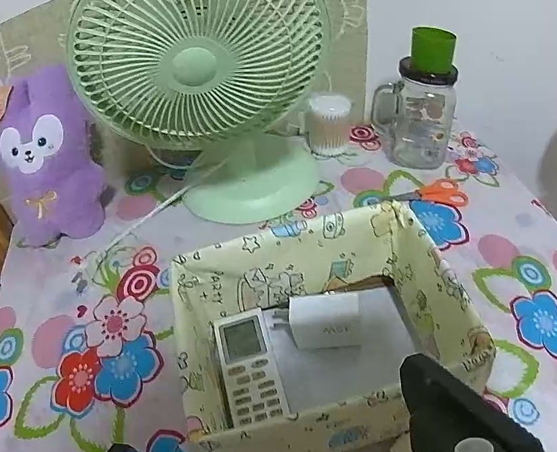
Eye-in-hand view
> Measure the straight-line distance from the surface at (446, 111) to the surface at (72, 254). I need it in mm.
Roughly 494 millimetres.
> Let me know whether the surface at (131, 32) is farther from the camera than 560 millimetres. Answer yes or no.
No.
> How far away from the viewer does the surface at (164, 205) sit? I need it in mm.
It's about 518 millimetres away.
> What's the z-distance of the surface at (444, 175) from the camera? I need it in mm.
Looks like 530 millimetres.
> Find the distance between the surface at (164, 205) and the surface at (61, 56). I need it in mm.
Straight line: 248 millimetres.
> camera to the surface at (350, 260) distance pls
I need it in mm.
Depth: 354 millimetres.
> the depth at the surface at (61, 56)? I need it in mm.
Around 448 millimetres.
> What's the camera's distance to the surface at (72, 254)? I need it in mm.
It's 483 millimetres away.
